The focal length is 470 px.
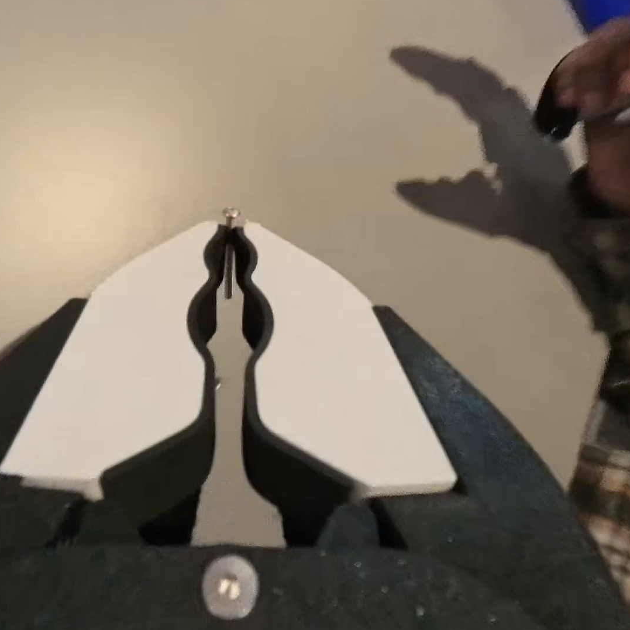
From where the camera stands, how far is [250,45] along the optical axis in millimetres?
202

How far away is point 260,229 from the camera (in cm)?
11.7

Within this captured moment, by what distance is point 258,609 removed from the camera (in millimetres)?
52

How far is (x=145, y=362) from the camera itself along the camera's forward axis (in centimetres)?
7.8

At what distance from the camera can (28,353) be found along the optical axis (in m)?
0.076

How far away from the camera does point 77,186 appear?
0.153 m

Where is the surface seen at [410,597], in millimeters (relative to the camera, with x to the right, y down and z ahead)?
(9, 29, 55)

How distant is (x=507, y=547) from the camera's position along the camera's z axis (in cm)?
6.6

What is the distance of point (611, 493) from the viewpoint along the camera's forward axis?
0.399 m

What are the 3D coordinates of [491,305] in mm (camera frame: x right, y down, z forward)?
(105, -9, 317)

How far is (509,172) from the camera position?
0.336 meters

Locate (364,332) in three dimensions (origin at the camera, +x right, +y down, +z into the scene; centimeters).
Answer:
(0.8, 0.3, 9.3)
